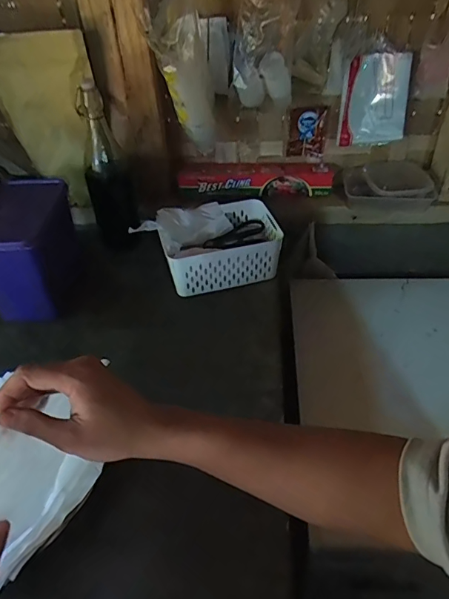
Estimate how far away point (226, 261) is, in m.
0.78
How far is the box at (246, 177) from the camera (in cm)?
92.9
